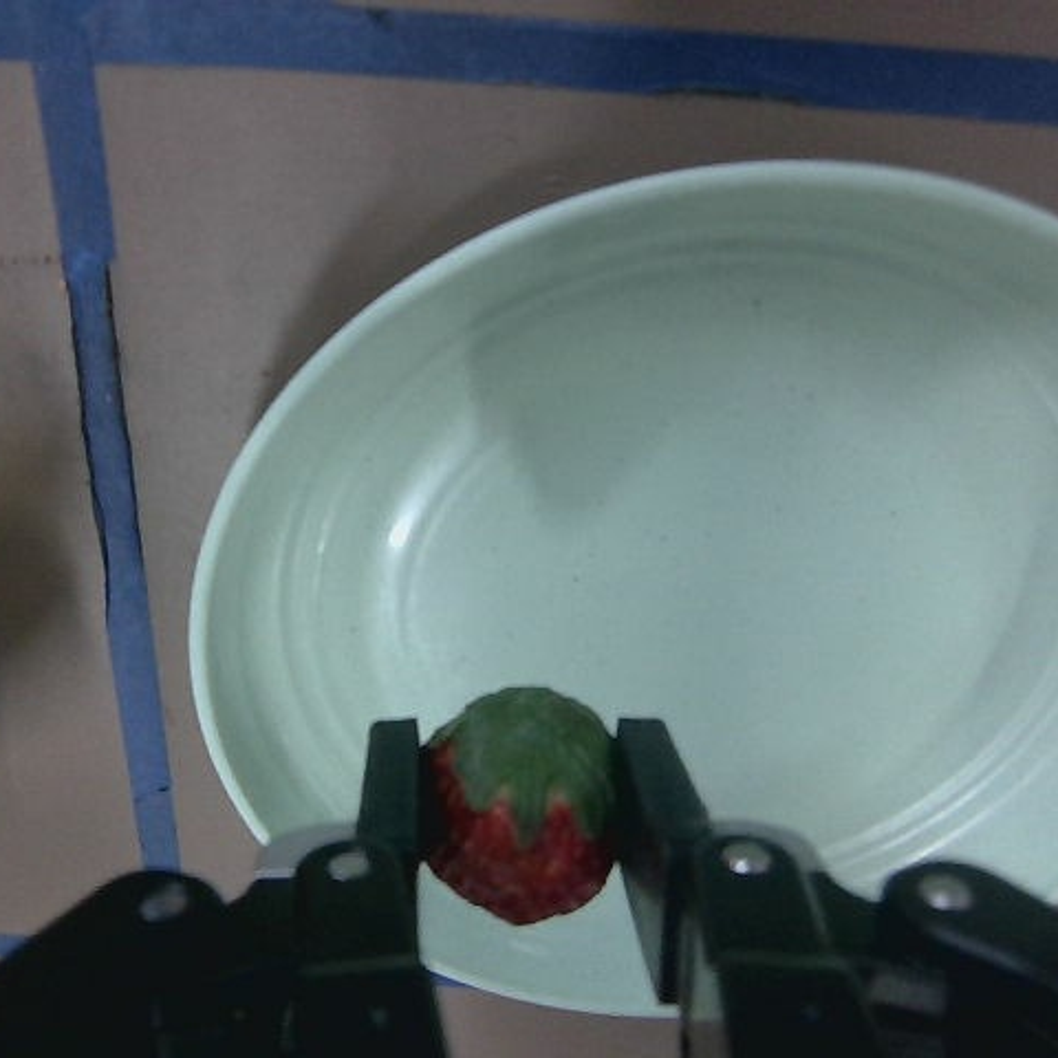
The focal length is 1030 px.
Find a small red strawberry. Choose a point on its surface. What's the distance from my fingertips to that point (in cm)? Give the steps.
Where the fingertips would meet: pixel (521, 776), depth ~ 15.9 cm
Small red strawberry: pixel (521, 765), depth ~ 14.3 cm
Forward = object depth - fingertip depth = 14.3 - 15.9 = -1.6 cm
Right of the fingertips ~ -0.1 cm
Down from the fingertips ~ -0.5 cm
Straight-line distance = sqrt(forward**2 + right**2 + down**2) = sqrt((-1.6)**2 + (-0.1)**2 + (-0.5)**2) = 1.7 cm
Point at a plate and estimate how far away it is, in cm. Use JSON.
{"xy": [741, 452], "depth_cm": 18.8}
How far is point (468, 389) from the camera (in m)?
0.177
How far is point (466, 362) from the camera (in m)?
0.173
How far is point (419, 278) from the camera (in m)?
0.152
